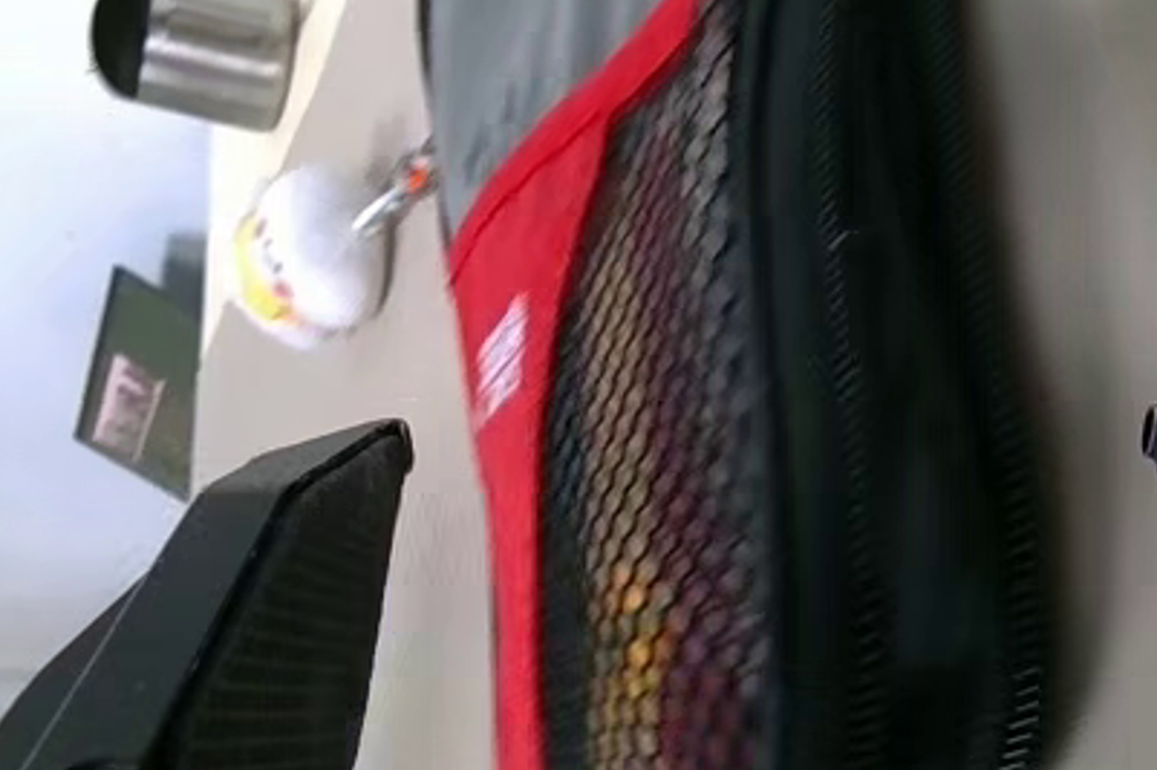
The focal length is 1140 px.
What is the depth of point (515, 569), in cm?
15.8
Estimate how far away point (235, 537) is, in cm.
7.3
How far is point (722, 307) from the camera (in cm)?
11.0
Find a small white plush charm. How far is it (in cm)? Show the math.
Location: (313, 246)
Opposite edges: (257, 202), (390, 258)
Apparent size = sqrt((390 - 257)**2 + (258 - 202)**2) = 144 px
Physical size ~ 4.2 cm
Distance from the camera = focal length * physical size / apparent size = 1140 * 4.2 / 144 = 33.2 cm
